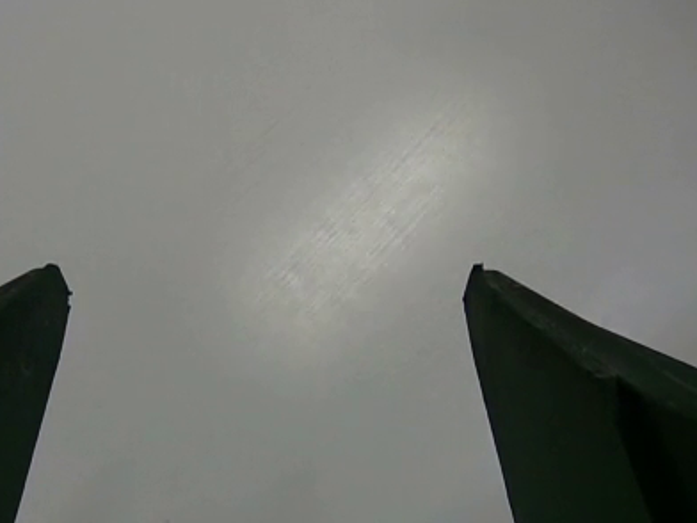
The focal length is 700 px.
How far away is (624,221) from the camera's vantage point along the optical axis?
1.616 ft

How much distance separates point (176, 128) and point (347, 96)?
12.1 cm

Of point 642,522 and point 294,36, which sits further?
point 294,36

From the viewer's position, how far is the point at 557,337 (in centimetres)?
10.6

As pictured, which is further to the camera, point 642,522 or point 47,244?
point 47,244

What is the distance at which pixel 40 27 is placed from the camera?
46.2 cm

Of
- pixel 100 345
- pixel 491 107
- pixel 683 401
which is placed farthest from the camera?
pixel 491 107

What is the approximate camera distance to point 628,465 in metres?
0.08

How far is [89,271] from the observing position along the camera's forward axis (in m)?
0.43

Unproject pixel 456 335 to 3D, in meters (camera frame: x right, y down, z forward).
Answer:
(0.068, 0.046, 0.459)

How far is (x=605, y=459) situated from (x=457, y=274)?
0.38m

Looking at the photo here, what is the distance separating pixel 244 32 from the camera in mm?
483

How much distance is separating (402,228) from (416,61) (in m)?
0.13

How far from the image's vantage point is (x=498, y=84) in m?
0.50

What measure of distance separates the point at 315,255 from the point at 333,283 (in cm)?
2.2

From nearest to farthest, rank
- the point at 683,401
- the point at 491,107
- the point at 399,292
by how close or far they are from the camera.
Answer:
the point at 683,401 < the point at 399,292 < the point at 491,107

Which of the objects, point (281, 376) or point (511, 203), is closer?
point (281, 376)

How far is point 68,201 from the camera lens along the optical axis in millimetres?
440

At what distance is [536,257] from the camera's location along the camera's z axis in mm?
478

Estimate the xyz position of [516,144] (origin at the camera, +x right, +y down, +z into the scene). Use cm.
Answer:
(11.7, -8.2, 49.3)

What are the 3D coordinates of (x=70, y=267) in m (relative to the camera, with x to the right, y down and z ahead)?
(-0.177, 0.004, 0.432)

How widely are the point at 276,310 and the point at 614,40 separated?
32.4 centimetres

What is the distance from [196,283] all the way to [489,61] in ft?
0.86
